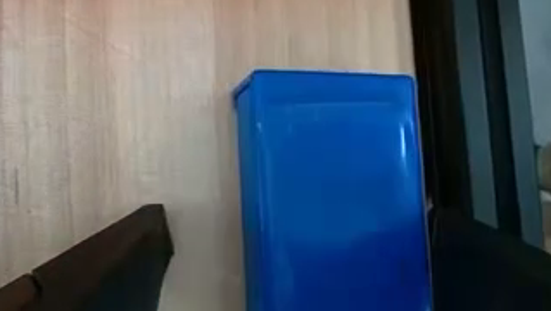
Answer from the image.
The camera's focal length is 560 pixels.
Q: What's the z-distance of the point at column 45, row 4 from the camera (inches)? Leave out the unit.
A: 4.2
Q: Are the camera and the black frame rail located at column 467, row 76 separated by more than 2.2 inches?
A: Yes
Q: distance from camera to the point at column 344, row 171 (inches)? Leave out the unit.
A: 4.0
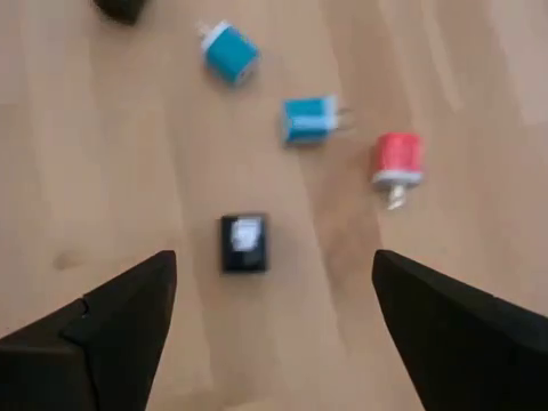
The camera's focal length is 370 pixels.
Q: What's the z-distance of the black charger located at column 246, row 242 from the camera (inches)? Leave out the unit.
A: 9.0
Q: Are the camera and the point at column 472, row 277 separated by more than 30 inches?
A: No
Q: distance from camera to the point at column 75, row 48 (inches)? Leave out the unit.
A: 10.3
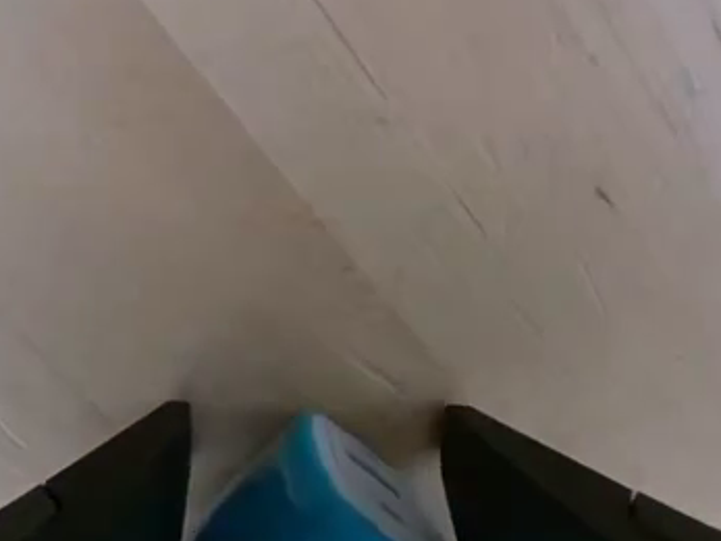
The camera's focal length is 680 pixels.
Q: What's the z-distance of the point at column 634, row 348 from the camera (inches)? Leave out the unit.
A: 4.4
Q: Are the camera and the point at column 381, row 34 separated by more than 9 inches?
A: No
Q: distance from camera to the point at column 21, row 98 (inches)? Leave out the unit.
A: 3.4
